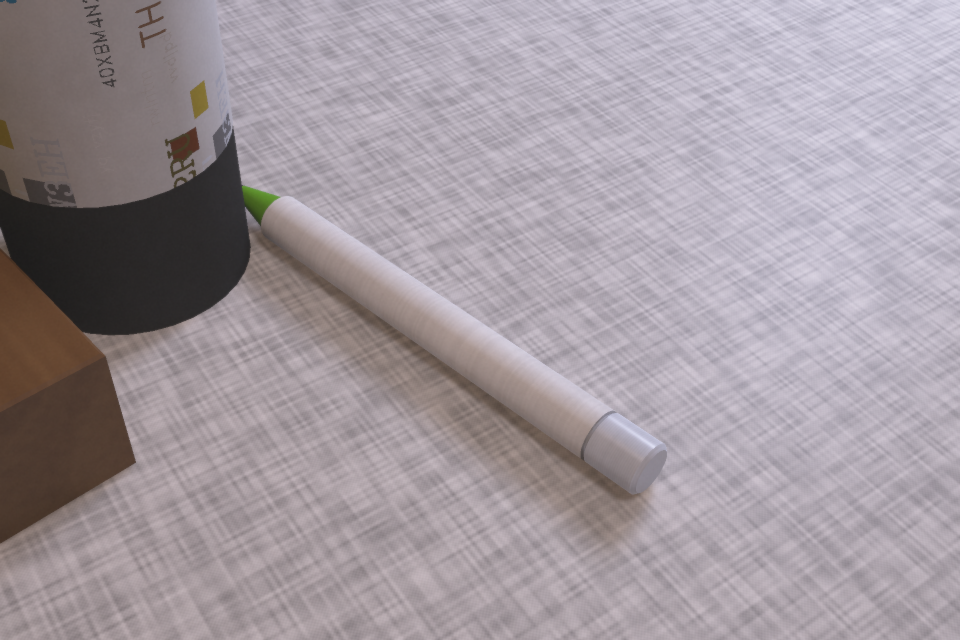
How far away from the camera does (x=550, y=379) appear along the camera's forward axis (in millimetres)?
254

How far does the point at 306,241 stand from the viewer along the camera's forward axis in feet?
0.95

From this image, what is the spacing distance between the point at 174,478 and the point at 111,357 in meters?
0.04

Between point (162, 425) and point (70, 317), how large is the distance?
0.04 m

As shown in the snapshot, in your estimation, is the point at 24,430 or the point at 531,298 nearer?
the point at 24,430

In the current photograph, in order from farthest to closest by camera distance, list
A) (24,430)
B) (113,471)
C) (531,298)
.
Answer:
1. (531,298)
2. (113,471)
3. (24,430)

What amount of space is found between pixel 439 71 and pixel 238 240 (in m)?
0.12

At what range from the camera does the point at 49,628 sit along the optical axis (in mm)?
219

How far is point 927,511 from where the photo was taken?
24.6 cm

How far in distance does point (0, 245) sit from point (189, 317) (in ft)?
0.20

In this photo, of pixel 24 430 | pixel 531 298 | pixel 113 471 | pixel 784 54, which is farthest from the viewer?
pixel 784 54

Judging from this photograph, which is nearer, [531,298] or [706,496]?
[706,496]

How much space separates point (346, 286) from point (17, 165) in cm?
8.1

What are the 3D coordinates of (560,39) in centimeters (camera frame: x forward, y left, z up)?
(38.9, -2.8, 9.7)

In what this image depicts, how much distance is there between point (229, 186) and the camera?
0.904 feet

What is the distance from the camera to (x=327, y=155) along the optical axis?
335 mm

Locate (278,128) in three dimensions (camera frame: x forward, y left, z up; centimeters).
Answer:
(34.5, 6.2, 5.9)

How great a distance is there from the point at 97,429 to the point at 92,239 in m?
0.05

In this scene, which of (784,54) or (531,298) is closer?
(531,298)

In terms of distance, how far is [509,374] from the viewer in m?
0.26

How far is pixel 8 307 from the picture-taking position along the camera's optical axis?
0.23 metres

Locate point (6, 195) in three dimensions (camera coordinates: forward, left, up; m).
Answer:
(0.255, 0.108, 0.028)

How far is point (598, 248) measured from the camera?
30.8cm
